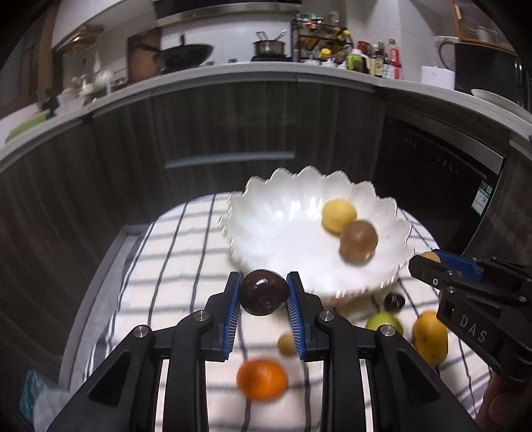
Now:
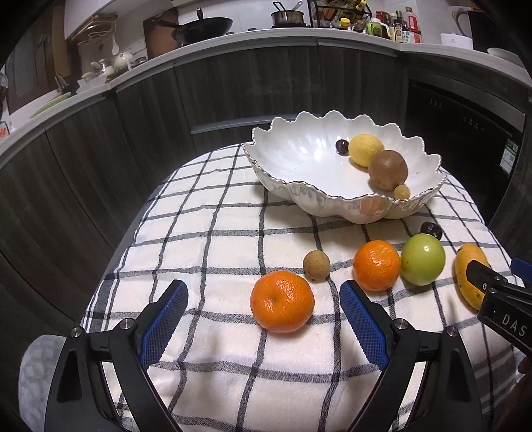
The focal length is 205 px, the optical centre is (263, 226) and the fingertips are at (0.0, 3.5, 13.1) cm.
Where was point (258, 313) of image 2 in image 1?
[243, 388]
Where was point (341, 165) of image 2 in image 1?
[314, 230]
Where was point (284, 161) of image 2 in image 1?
[259, 227]
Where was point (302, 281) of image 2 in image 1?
[277, 367]
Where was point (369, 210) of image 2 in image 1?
[338, 300]
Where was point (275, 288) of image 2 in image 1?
[257, 375]
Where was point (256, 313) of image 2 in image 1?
[241, 388]
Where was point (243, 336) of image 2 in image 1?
[232, 403]
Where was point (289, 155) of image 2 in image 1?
[264, 220]
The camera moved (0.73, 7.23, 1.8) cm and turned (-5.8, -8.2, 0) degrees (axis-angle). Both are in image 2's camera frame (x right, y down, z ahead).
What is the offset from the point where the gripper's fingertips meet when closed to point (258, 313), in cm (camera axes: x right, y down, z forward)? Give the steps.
In image 1: (243, 388)
Lens distortion: too large to triangulate
Estimated depth ≈ 13.6 cm
Right of the camera ≈ -0.4 cm
Down from the camera ≈ 6.2 cm
Offset = (right, down, depth) − fingertips = (-0.4, 6.2, 13.6) − (0.0, 3.5, 13.1) = (-0.4, 2.7, 0.5) cm
Between the fingers? no
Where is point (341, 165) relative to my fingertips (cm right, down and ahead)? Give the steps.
In image 1: (314, 230)
Lens distortion: too large to triangulate
Estimated depth ≈ 31.0 cm
Right of the camera ≈ 12.9 cm
Down from the camera ≈ -10.0 cm
Offset = (right, down, depth) − fingertips = (12.9, -10.0, 31.0) − (0.0, 3.5, 13.1) = (12.9, -13.5, 17.9) cm
Between the fingers? no
